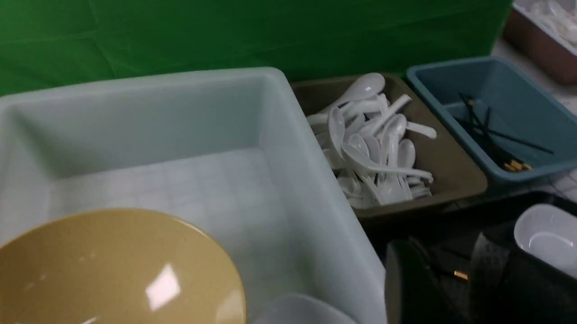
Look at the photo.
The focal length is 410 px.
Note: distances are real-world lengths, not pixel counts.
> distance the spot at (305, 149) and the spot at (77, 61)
12.7 in
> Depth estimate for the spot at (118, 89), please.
21.5 in
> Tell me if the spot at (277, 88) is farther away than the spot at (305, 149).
yes
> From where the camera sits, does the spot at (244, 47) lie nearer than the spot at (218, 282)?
no
